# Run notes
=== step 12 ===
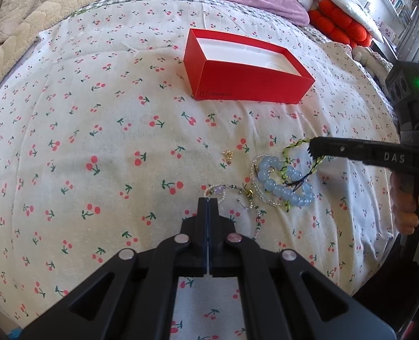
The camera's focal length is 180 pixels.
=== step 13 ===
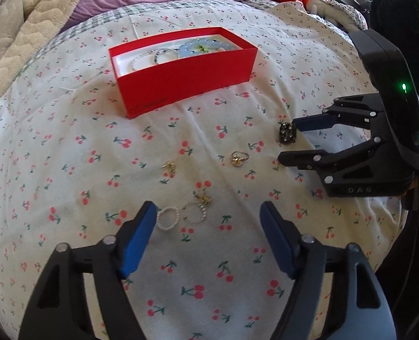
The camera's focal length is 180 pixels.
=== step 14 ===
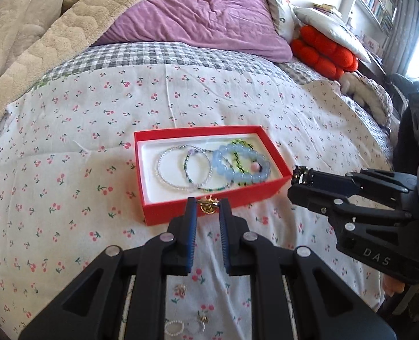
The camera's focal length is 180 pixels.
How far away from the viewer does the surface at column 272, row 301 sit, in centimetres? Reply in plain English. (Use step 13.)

Looking through the camera, the surface at column 272, row 301 is about 10.7 centimeters away.

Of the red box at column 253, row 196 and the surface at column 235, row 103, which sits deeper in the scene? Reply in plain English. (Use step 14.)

From the camera's viewpoint, the farther of the red box at column 253, row 196 and the surface at column 235, row 103 is the surface at column 235, row 103.

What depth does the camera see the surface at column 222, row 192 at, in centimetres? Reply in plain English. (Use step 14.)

The surface at column 222, row 192 sits 16.6 centimeters from the camera.

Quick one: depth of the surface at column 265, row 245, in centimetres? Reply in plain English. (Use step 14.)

The distance between the lens and the surface at column 265, row 245 is 7.2 centimeters.

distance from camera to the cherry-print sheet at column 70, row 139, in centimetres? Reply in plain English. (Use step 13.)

The estimated depth of the cherry-print sheet at column 70, row 139 from the camera is 15.1 centimeters.

